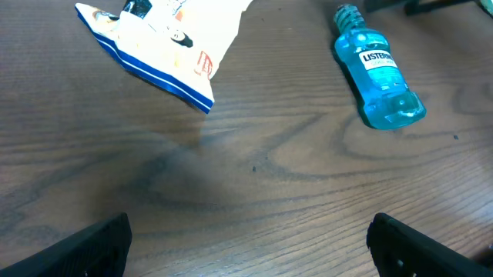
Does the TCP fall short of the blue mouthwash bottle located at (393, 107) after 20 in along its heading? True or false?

False.

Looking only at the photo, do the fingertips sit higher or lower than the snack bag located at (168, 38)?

In the photo, the fingertips appear lower than the snack bag located at (168, 38).

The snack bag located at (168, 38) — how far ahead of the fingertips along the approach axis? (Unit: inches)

It's 6 in.

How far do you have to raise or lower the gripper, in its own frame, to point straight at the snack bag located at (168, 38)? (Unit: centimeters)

You'd move 6 cm up.

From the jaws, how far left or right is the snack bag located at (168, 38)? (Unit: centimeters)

I'd say 7 cm to the left.

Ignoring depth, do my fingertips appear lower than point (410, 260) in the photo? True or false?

False.

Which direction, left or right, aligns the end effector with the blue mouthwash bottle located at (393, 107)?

The answer is right.

